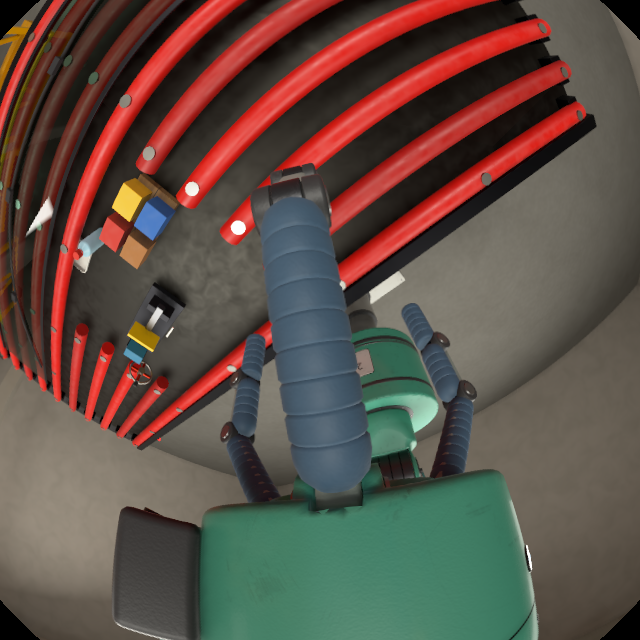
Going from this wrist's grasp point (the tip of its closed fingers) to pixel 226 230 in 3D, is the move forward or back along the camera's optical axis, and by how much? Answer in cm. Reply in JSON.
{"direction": "forward", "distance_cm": 40.9}

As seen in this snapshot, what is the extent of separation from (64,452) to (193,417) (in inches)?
111.09

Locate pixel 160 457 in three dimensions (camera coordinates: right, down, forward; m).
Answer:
(-3.134, 2.702, 3.848)

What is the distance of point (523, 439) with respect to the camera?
2.749 metres

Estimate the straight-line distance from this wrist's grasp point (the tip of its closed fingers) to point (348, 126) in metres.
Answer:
0.477

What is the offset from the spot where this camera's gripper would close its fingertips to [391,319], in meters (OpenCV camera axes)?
(0.588, 0.019, 1.887)

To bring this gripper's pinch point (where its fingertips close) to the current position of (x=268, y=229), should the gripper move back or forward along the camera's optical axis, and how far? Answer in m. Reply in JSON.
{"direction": "back", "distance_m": 0.124}

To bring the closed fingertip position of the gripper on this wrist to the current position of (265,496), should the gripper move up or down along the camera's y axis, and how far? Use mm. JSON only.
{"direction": "down", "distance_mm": 101}

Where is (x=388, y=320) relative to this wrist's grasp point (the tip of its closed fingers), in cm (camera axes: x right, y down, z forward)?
(56.3, 2.7, 189.2)

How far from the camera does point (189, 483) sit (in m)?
3.973

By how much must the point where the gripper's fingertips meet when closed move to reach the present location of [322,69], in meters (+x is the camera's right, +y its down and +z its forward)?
(0.002, -0.496, 0.175)

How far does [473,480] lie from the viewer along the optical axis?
0.039 meters

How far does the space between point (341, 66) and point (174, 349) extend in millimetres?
1121

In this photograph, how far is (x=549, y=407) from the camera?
2678 mm

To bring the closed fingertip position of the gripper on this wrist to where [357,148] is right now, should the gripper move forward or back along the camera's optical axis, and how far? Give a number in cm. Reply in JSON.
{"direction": "forward", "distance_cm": 37.1}

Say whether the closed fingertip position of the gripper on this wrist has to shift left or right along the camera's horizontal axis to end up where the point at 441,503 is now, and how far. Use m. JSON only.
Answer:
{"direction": "right", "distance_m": 0.019}

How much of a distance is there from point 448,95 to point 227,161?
600 mm

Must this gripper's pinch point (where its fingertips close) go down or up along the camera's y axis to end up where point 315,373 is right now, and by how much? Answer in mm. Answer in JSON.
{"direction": "down", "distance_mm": 32}

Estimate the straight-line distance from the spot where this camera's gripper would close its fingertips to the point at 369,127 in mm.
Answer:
516

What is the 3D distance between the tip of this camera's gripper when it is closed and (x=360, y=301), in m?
0.925
